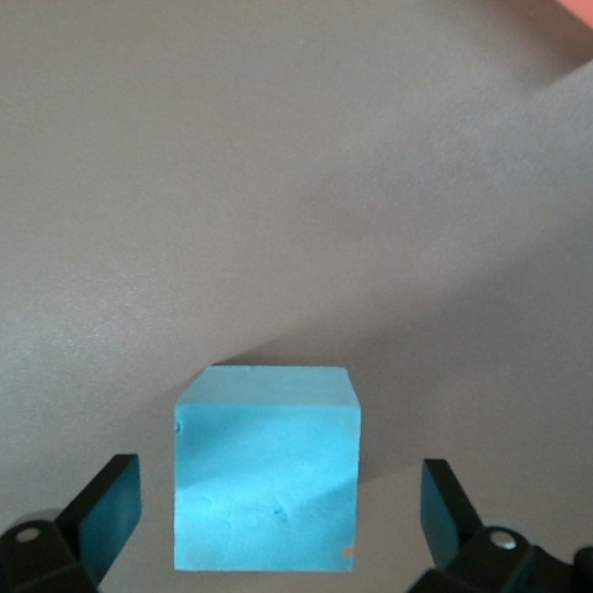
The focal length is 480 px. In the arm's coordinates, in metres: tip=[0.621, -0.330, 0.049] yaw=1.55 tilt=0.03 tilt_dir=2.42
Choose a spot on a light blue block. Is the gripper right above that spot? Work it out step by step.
Light blue block: pixel (267, 435)
Going straight down, the gripper lands at: (281, 482)
Offset right in the picture ≈ -0.004 m
Offset up in the picture ≈ 0.019 m
Picture right, in the arm's axes = (cos(yaw), sin(yaw)) = (cos(1.55), sin(1.55)) = (0.021, 1.000)
Picture up, in the arm's axes = (-sin(yaw), cos(yaw)) = (-1.000, 0.021)
Move = offset right × picture right + offset up × picture up = -0.004 × (0.021, 1.000) + 0.019 × (-1.000, 0.021) = (-0.019, -0.004) m
New position = tip + move = (0.621, -0.330) + (-0.019, -0.004) = (0.602, -0.334) m
Distance to move = √((-0.019)² + (-0.004)²) = 0.019 m
Lined up (within 0.02 m)? 0.019 < 0.02, so yes
